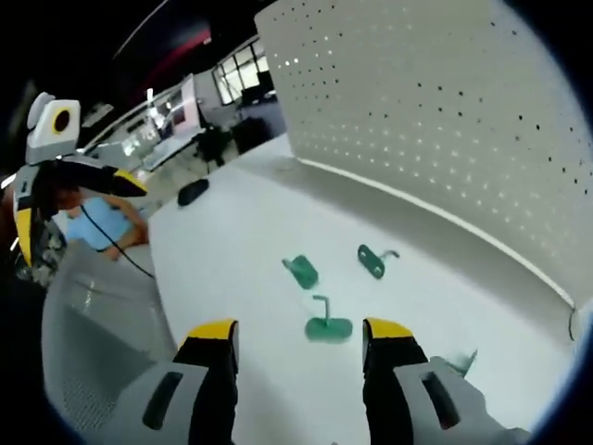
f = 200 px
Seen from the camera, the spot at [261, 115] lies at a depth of 224.7 cm.
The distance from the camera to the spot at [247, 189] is 40.3 cm.
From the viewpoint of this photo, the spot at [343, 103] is 25.4 cm away.
